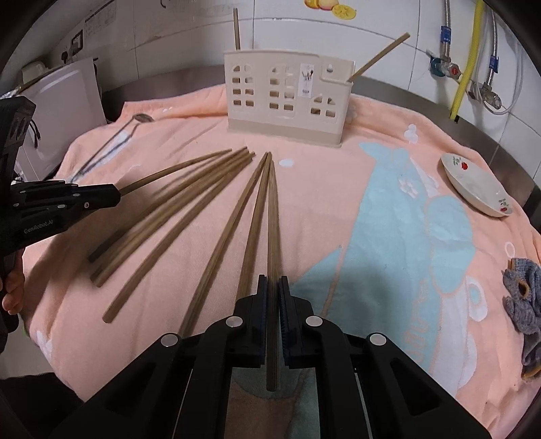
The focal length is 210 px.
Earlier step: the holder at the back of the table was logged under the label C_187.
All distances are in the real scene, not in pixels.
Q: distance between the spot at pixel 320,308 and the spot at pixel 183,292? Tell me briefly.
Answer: I get 3.8 inches.
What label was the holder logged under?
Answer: C_187
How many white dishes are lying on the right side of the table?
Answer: One dish
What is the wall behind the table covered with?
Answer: Tiles
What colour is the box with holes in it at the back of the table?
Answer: The box is white.
